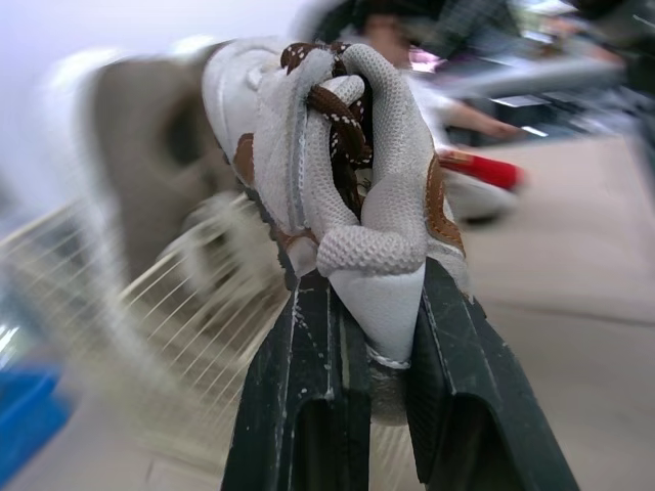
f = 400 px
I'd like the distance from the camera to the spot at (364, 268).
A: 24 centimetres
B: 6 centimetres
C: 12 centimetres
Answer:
B
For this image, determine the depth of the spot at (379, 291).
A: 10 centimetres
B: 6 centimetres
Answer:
B
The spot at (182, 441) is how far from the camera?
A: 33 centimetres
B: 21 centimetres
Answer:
A
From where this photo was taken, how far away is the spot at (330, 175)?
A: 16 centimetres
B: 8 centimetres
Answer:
B
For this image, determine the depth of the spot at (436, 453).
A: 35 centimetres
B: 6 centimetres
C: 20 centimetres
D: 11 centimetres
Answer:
B
